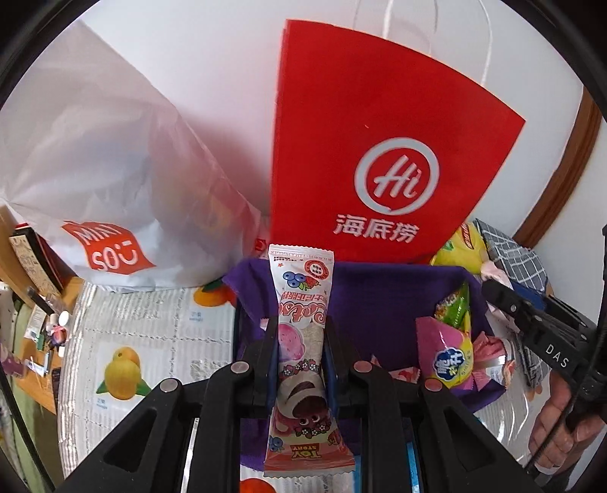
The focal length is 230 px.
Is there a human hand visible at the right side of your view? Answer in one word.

Yes

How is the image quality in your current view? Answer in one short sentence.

The scene is fairly evenly lit and mostly clear, with dark curved edges at the corners of the image.

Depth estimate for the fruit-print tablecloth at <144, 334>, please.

8.6 in

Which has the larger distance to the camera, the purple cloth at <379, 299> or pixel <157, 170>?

the purple cloth at <379, 299>

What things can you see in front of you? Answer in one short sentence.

I can see a red paper bag, a white plastic bag, a purple-lined container with colourful snack packets, a wrapped snack between the gripper jaws, a fruit-print table covering and a person's hand.

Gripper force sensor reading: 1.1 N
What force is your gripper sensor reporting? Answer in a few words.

1.1 N

